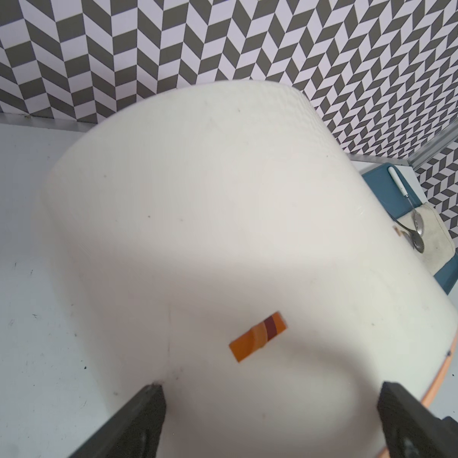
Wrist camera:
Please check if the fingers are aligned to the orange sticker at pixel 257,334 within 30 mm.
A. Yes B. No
A. Yes
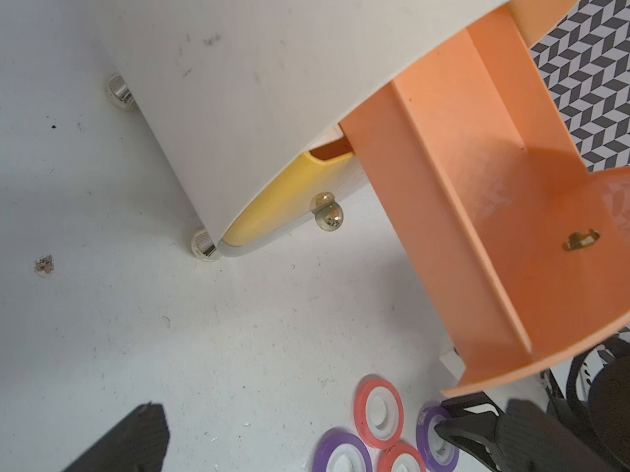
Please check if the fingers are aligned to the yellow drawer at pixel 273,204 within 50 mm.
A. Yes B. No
A. Yes
